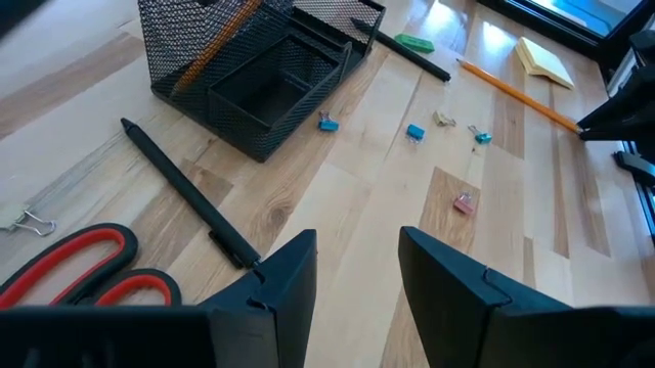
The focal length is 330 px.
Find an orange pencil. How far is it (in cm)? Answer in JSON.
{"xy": [560, 119], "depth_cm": 40.6}
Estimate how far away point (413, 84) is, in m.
0.363
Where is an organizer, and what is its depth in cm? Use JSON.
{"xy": [251, 57], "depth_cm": 25.8}
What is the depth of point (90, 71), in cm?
24.8
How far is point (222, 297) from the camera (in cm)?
6.2
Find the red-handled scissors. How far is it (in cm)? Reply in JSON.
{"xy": [105, 284], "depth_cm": 16.7}
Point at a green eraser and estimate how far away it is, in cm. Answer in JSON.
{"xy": [422, 45], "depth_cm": 40.7}
